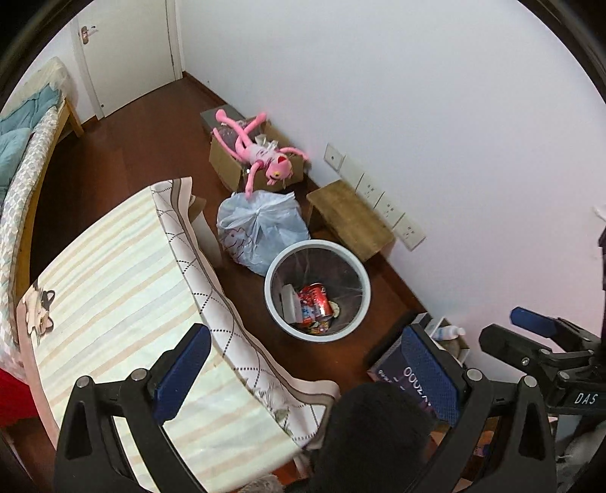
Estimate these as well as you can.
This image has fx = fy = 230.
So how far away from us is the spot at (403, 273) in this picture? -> 0.762 metres.
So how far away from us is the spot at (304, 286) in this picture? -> 0.706 metres.
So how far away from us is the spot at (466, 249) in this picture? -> 0.497 metres.
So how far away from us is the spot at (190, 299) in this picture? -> 0.320 metres.
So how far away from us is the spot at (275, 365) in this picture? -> 0.377 metres.
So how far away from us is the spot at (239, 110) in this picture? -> 1.090 metres.
